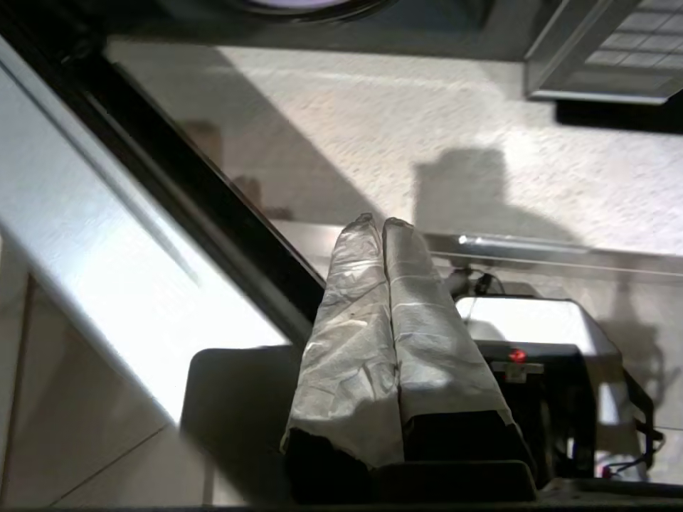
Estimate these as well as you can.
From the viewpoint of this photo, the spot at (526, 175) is 15.5 in away.
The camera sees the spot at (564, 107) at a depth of 15.5 in.
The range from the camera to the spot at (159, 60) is 16.7 in.
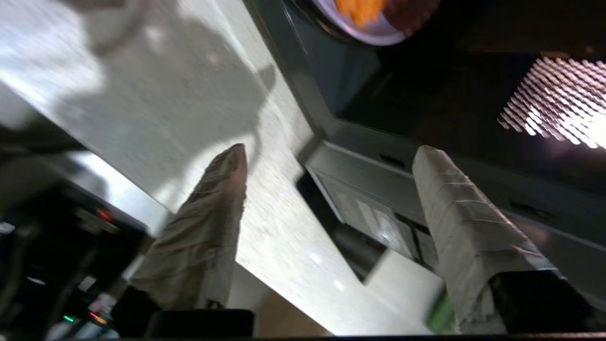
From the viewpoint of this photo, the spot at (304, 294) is 16.1 in away.
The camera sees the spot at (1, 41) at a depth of 6.4 in.
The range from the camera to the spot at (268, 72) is 10.6 in.
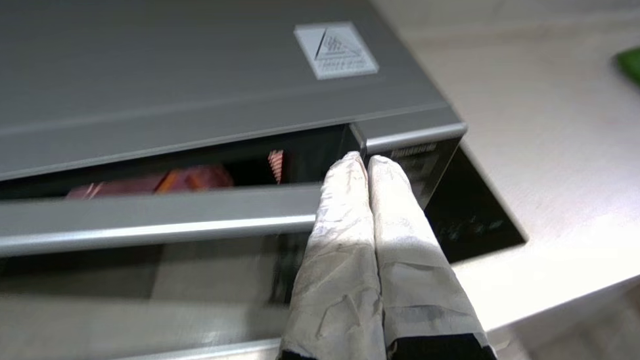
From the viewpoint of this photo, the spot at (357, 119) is 13.8 in away.
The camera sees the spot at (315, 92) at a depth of 14.2 in.
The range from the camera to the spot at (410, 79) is 15.4 in.
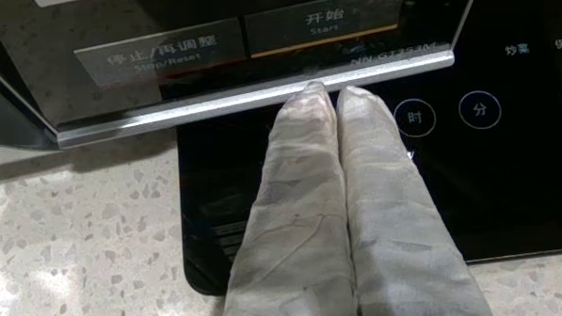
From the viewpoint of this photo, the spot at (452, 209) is 6.6 in away.
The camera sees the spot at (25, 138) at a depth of 5.2 in.
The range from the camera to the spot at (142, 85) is 5.5 in.
